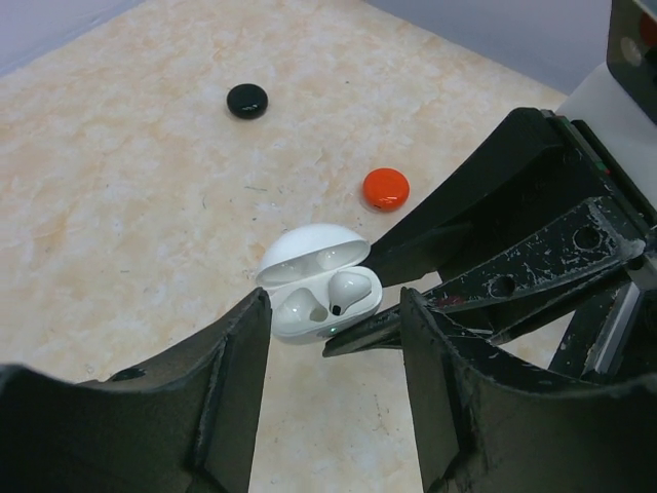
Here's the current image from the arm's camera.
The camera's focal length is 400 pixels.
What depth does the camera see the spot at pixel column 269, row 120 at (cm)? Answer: approx. 48cm
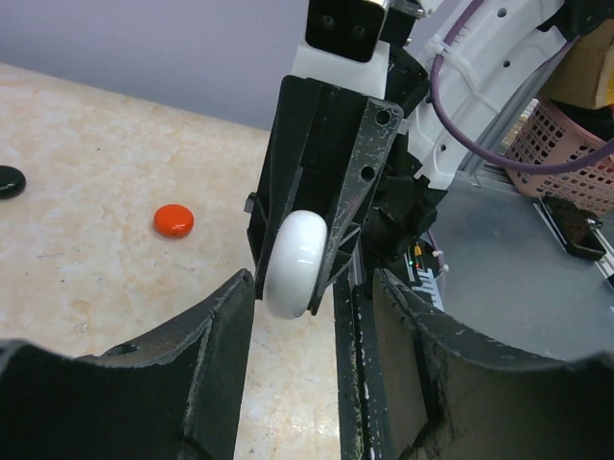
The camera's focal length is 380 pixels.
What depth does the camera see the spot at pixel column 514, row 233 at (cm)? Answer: approx. 71cm
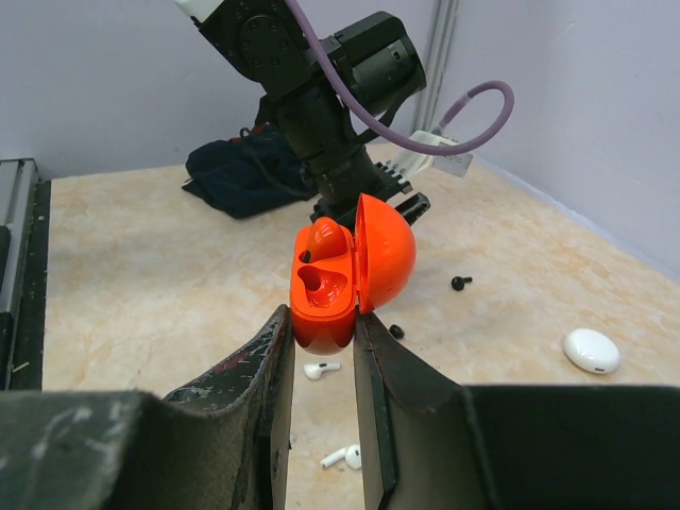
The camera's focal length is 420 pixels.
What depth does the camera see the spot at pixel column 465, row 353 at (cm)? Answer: approx. 40cm
